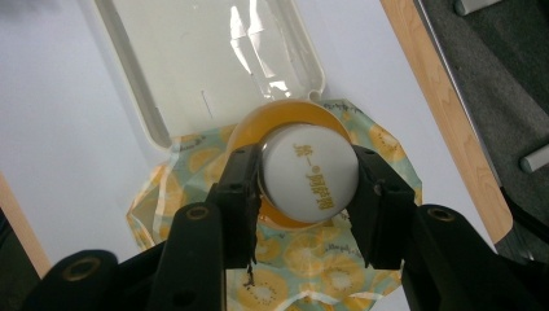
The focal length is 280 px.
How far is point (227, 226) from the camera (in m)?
0.077
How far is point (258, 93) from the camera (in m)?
0.343
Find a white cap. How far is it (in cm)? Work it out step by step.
Pixel: (310, 170)
Opposite edges: (310, 125), (310, 222)
Apparent size = 222 - 125 = 97 px
Real size ≈ 3.2 cm
Depth = focal length · real size / apparent size = 280 · 3.2 / 97 = 9.2 cm
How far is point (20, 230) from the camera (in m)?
0.286
